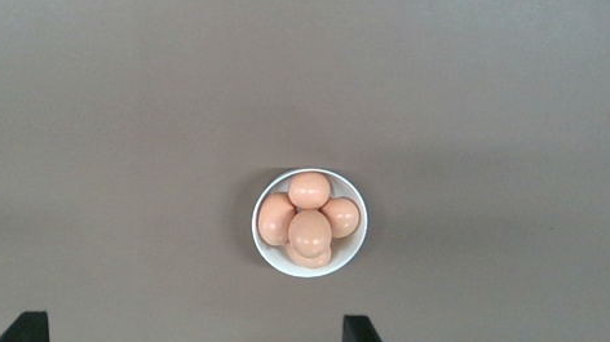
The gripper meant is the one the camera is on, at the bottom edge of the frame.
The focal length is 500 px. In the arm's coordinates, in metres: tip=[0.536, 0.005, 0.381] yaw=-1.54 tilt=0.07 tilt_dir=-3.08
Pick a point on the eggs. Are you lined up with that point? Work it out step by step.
Eggs: pixel (309, 229)
Spot straight below the gripper: (218, 132)
Error right in the image ≈ 0.087 m
Error up in the image ≈ -0.085 m
Image right, in the arm's axes = (cos(yaw), sin(yaw)) = (cos(-1.54), sin(-1.54)) = (0.031, -1.000)
Image up, in the arm's axes = (-sin(yaw), cos(yaw)) = (1.000, 0.031)
Move = error right * image right + error up * image up = 0.087 * (0.031, -1.000) + (-0.085) * (1.000, 0.031) = (-0.082, -0.090) m
Goal = tip + move = (0.536, 0.005) + (-0.082, -0.090) = (0.454, -0.085) m
Distance to move = sqrt((-0.082)^2 + (-0.090)^2) = 0.122 m
Lined up (within 0.02 m)? 0.122 >= 0.02, so no
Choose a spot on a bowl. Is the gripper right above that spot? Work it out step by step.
Bowl: pixel (274, 254)
Spot straight below the gripper: (218, 132)
Error right in the image ≈ 0.057 m
Error up in the image ≈ -0.127 m
Image right, in the arm's axes = (cos(yaw), sin(yaw)) = (cos(-1.54), sin(-1.54)) = (0.031, -1.000)
Image up, in the arm's axes = (-sin(yaw), cos(yaw)) = (1.000, 0.031)
Move = error right * image right + error up * image up = 0.057 * (0.031, -1.000) + (-0.127) * (1.000, 0.031) = (-0.125, -0.061) m
Goal = tip + move = (0.536, 0.005) + (-0.125, -0.061) = (0.411, -0.056) m
Distance to move = sqrt((-0.125)^2 + (-0.061)^2) = 0.139 m
Lined up (within 0.02 m)? 0.139 >= 0.02, so no
